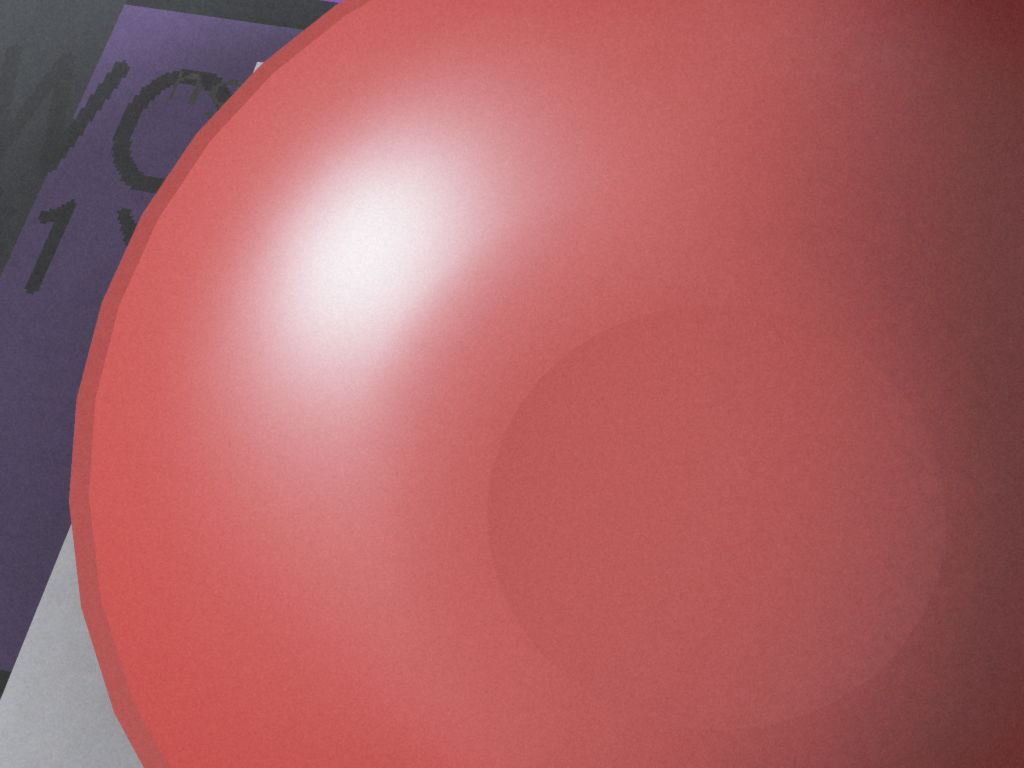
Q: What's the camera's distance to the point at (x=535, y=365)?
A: around 28.1 cm
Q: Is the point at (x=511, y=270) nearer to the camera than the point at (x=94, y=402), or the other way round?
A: the point at (x=94, y=402)
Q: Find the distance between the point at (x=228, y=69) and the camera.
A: around 32.5 cm
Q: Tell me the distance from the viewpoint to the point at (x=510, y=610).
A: around 26.1 cm
